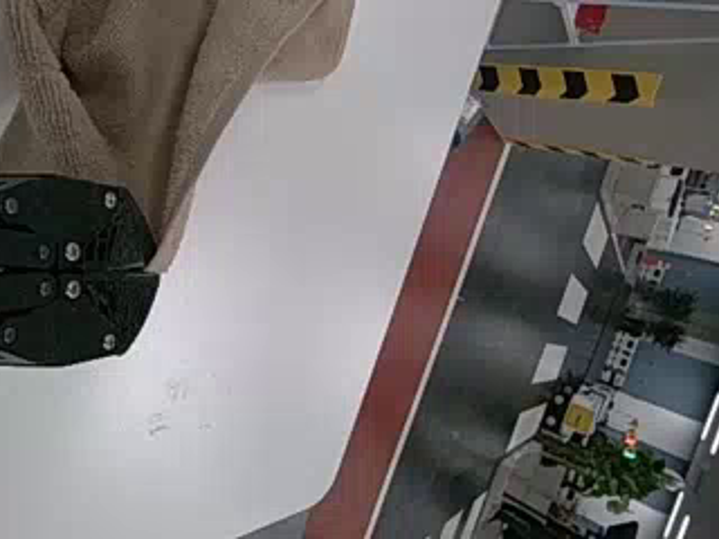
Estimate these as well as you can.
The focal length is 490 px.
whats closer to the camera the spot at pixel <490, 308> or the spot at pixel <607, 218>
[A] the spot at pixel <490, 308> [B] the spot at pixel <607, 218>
A
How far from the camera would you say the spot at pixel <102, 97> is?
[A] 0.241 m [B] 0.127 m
A
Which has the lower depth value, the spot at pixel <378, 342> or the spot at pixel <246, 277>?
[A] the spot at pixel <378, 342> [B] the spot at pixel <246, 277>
B
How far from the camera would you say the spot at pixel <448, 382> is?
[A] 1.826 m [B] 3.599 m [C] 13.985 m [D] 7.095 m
B
